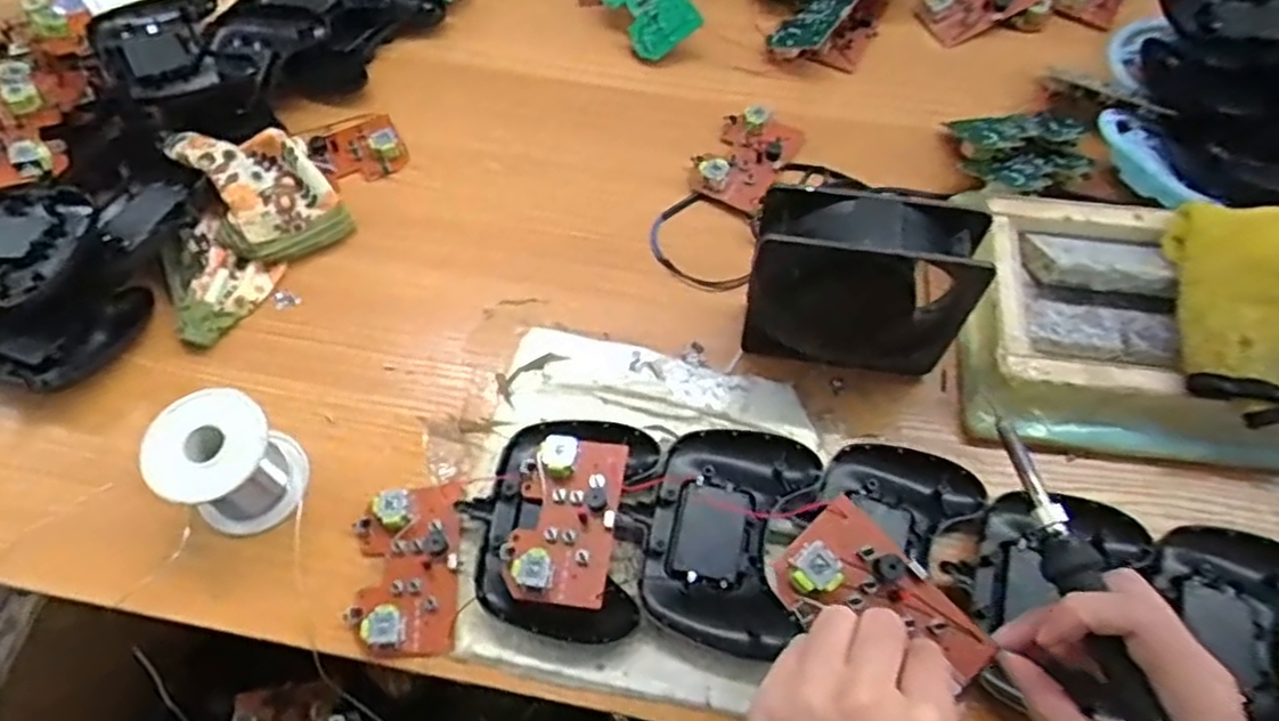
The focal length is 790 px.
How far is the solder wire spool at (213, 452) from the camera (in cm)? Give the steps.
Endpoints: (155, 417), (300, 502)
Physical span ≈ 9.3 cm
Apparent span = √((300 − 155)² + (502 − 417)²) = 168 px
Distance = focal length × physical span / apparent span = 790 × 9.3 / 168 = 43.7 cm
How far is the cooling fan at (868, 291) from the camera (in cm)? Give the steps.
Endpoints: (755, 239), (995, 273)
Physical span ≈ 14.1 cm
Apparent span = √((995 − 755)² + (273 − 239)²) = 242 px
Distance = focal length × physical span / apparent span = 790 × 14.1 / 242 = 46.0 cm
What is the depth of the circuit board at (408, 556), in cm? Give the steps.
Endpoints: (406, 490), (398, 658)
Physical span ≈ 9.3 cm
Apparent span = √((406 − 398)² + (658 − 490)²) = 168 px
Distance = focal length × physical span / apparent span = 790 × 9.3 / 168 = 43.7 cm
